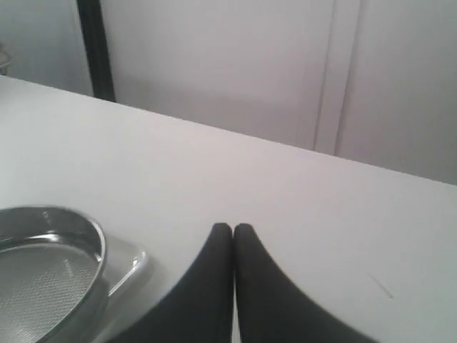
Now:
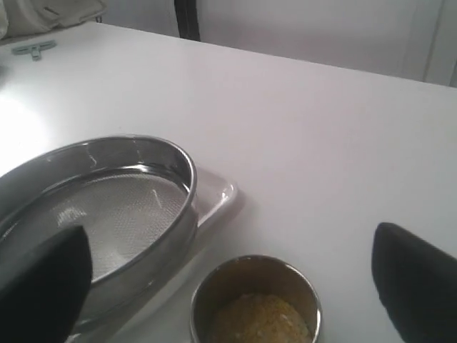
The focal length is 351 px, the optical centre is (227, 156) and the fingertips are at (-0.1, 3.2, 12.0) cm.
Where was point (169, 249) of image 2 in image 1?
[80, 324]
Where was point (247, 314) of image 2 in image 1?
out of view
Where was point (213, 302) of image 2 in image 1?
out of view
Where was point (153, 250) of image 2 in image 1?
[63, 327]
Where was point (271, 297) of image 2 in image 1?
out of view
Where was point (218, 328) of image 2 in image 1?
out of view
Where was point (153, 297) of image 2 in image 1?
out of view
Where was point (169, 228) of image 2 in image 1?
[79, 303]
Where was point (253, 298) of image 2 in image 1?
out of view
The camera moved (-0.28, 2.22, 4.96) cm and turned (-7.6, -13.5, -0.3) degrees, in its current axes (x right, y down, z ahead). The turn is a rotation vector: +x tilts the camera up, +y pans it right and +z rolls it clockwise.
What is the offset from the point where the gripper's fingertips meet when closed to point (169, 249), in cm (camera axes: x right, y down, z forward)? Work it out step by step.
Match in image 1: (80, 324)
Lens distortion: small, but the parallax is too slight for a reliable depth
Estimated depth ≈ 26.8 cm
Right of the camera = (x − centre x) × depth ÷ focal length = (169 − 227) × 26.8 ÷ 351 = -4.4 cm
Down from the camera = (y − centre y) × depth ÷ focal length = (249 − 156) × 26.8 ÷ 351 = 7.1 cm
From the fingertips = (right, down, depth) − fingertips = (-4.4, 7.1, 26.8) − (-0.1, 3.2, 12.0) = (-4.3, 3.9, 14.8) cm
Would the fingertips close on that exact spot? no
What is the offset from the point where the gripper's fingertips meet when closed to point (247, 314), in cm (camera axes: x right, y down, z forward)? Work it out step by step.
Match in image 1: out of view, so can't triangulate
Estimated depth ≈ 22.1 cm
Right of the camera ≈ 1.2 cm
Down from the camera ≈ 9.8 cm
From the fingertips = (right, down, depth) − fingertips = (1.2, 9.8, 22.1) − (-0.1, 3.2, 12.0) = (1.3, 6.6, 10.1) cm
Would the fingertips close on that exact spot? no
